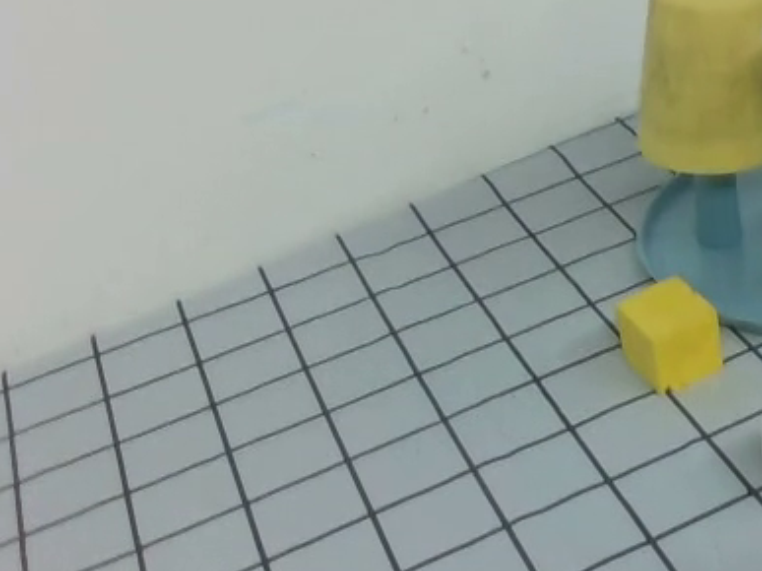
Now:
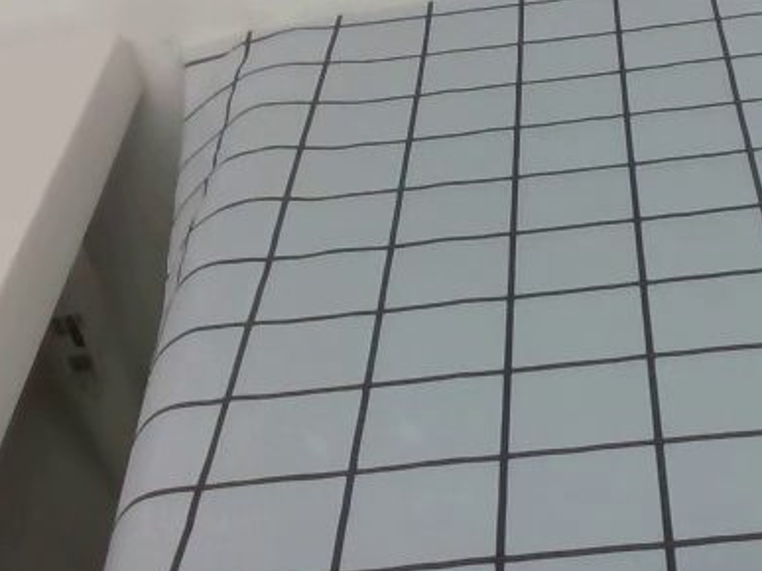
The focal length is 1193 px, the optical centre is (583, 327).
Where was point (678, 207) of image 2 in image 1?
[298, 538]
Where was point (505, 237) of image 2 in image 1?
out of view
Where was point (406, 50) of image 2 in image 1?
out of view
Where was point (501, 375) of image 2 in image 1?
out of view
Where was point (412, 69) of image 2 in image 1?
[2, 456]
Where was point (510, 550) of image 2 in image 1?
out of view
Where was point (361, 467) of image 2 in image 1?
out of view
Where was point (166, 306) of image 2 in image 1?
out of view
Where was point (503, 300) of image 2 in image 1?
out of view
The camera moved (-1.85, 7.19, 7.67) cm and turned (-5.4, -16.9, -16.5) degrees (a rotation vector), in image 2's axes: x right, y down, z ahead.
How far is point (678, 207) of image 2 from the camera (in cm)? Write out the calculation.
Same point in image 1: (298, 538)
Lens distortion: small
Corrected for the turn = (298, 538) rotated by (5.4, 16.9, 16.5) degrees = (622, 383)
Disparity in y = 383 - 207 = 176 px
Pixels from centre = 383 - 327 = 56 px
Depth = (focal length * move down - pixels from centre * move ahead) / disparity = (1193 * 7.19 - 56 * 7.67) / 176 = (8577.67 - 429.52) / 176 = 8148.15 / 176 = 46.3 cm
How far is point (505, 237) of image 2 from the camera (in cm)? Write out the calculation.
Same point in image 1: out of view, so can't triangulate
Estimated depth ≈ 46.0 cm
